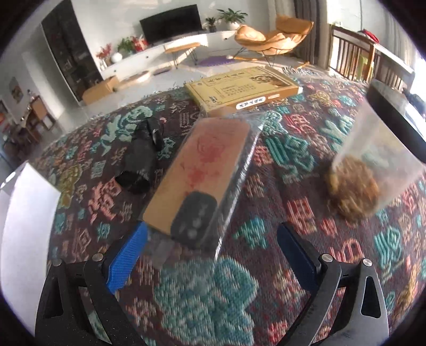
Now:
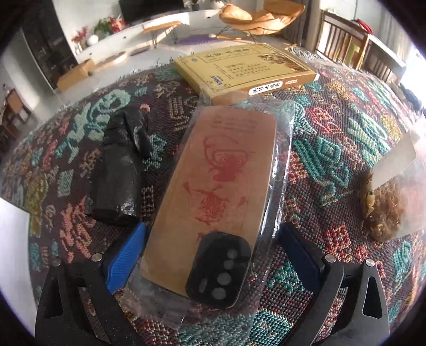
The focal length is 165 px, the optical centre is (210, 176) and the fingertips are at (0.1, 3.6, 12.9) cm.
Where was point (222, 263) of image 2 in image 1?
[197, 211]
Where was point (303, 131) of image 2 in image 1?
[276, 131]
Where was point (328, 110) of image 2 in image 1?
[305, 116]
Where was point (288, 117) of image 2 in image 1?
[261, 123]
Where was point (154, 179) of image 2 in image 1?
[163, 164]
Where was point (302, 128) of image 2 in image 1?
[275, 130]
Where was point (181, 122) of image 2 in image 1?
[186, 129]
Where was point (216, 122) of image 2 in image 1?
[207, 128]
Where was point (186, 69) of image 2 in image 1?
[193, 91]
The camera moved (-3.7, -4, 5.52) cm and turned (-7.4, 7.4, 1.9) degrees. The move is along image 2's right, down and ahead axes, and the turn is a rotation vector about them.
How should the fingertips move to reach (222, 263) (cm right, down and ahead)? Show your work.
Same point in image 1: (197, 211)
Lens distortion: too large to triangulate
Depth: about 9.1 cm
Right of the camera: about 0.7 cm
Down from the camera: about 5.4 cm
Offset = (right, down, depth) - fingertips = (0.7, 5.4, 9.1) - (0.1, 3.6, 12.9) = (0.6, 1.8, -3.8) cm
Would the fingertips close on that exact spot? maybe
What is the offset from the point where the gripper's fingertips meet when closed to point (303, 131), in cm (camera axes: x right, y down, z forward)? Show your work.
Same point in image 1: (276, 131)
Lens distortion: too large to triangulate
Depth: about 14.4 cm
Right of the camera: about 9.5 cm
Down from the camera: about -4.6 cm
Offset = (right, down, depth) - fingertips = (9.5, -4.6, 14.4) - (0.1, 3.6, 12.9) = (9.4, -8.2, 1.5) cm
Would the fingertips close on that exact spot? no
